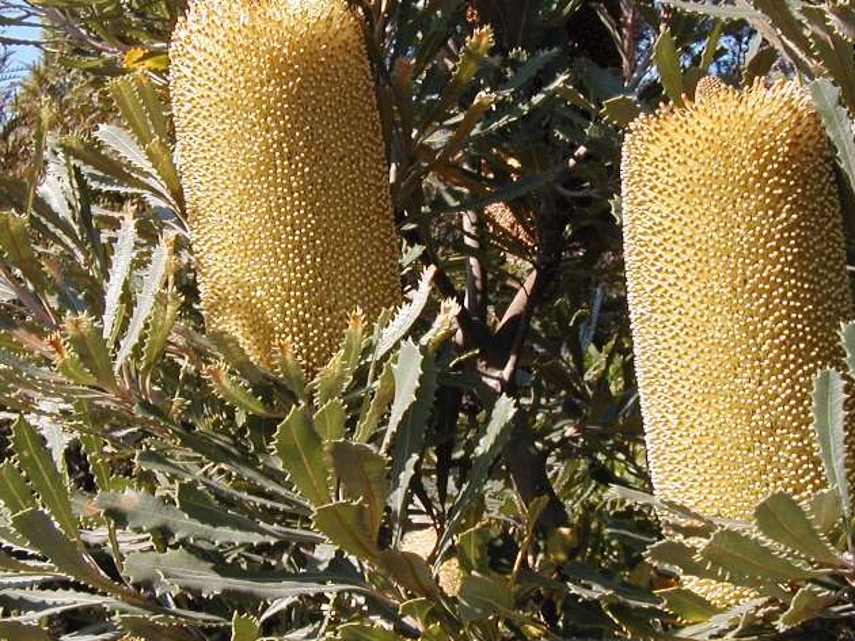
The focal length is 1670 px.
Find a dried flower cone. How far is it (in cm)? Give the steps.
Pixel: (732, 296)
Edge pixels: (728, 88), (736, 598)
Span in pixels = √((736 - 728)² + (598 - 88)²) = 510 px
True span ≈ 20.1 cm
Depth = focal length × true span / span in pixels = 1670 × 20.1 / 510 = 65.8 cm
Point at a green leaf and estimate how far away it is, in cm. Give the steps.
Pixel: (230, 579)
Edge pixels: (124, 568), (365, 590)
Span in pixels = √((365 - 124)² + (590 - 568)²) = 242 px
True span ≈ 9.4 cm
Depth = focal length × true span / span in pixels = 1670 × 9.4 / 242 = 64.9 cm
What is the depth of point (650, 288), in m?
0.674
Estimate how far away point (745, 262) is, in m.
0.652
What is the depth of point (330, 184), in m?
0.702
